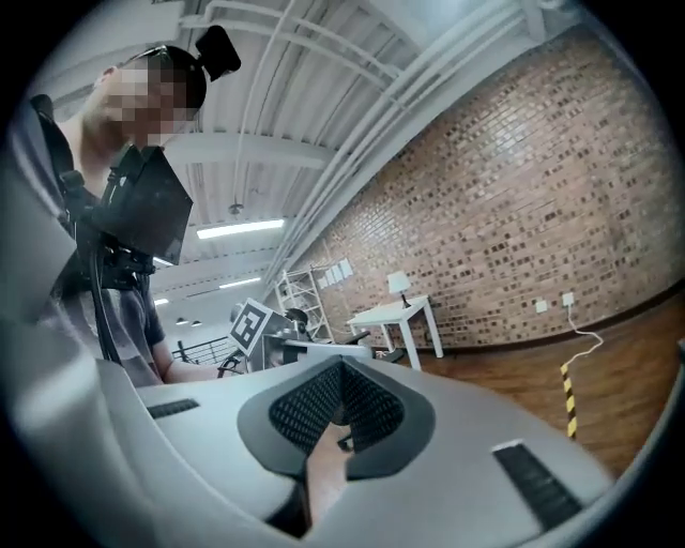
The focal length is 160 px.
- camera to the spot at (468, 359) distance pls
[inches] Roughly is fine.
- about 49 in
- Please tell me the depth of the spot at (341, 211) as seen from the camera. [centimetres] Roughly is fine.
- about 242 cm
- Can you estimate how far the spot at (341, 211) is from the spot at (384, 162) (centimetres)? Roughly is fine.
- about 99 cm
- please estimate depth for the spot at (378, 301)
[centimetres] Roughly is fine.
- about 220 cm
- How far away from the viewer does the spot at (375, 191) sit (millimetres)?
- about 1876 mm
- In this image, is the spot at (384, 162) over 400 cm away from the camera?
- no
